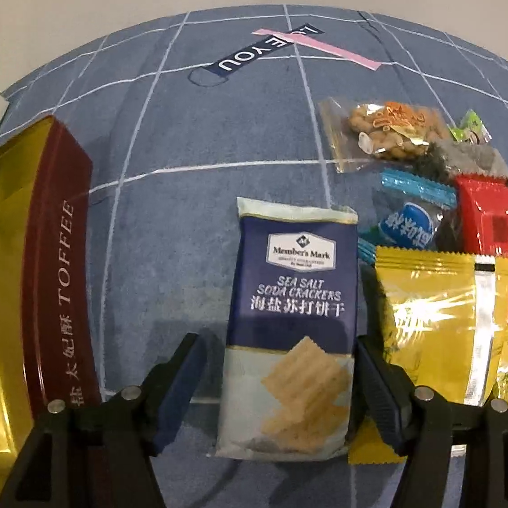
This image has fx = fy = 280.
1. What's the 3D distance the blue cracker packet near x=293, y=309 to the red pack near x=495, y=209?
114 mm
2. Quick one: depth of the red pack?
105 mm
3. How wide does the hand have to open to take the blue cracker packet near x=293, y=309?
51 mm
